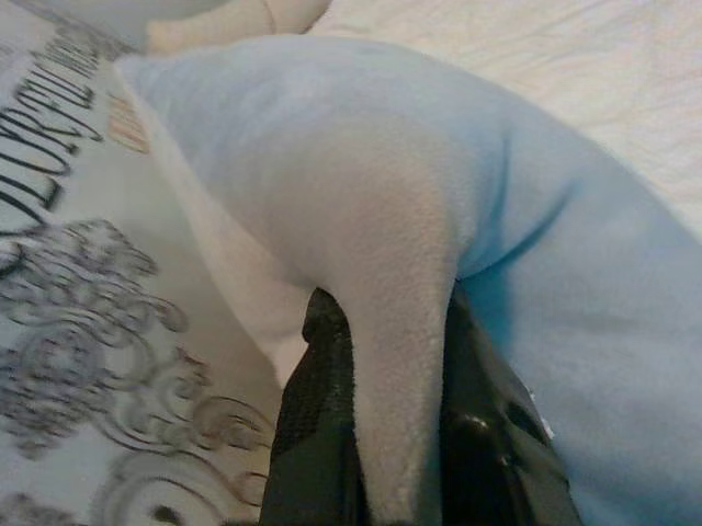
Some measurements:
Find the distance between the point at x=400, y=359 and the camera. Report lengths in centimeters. I'd say 6.1cm.
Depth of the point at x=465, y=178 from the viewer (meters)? The point at x=465, y=178 sits about 0.081m away.
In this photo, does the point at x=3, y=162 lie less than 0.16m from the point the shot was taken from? No.
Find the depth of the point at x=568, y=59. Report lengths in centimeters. I'd estimate 43.7cm.
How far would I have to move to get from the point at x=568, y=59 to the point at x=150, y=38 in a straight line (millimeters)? 781mm
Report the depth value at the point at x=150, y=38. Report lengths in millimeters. It's roughly 864mm from the lens.
